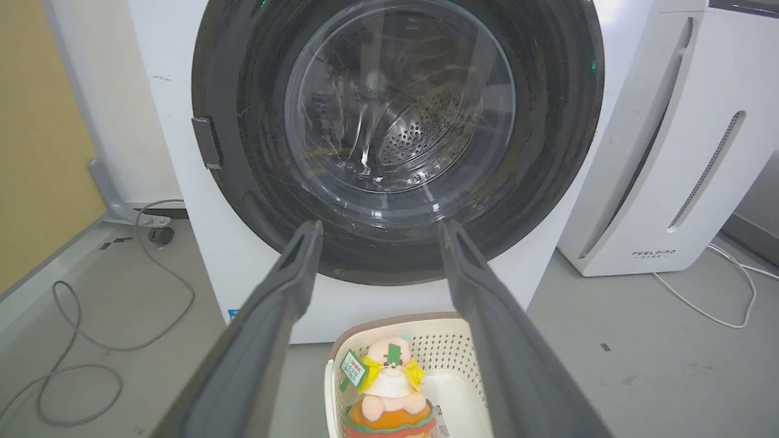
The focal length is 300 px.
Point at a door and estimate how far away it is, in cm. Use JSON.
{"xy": [548, 152], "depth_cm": 38.7}
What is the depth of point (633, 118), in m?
0.658
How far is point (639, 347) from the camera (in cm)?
66.5
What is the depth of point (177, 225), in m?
0.999
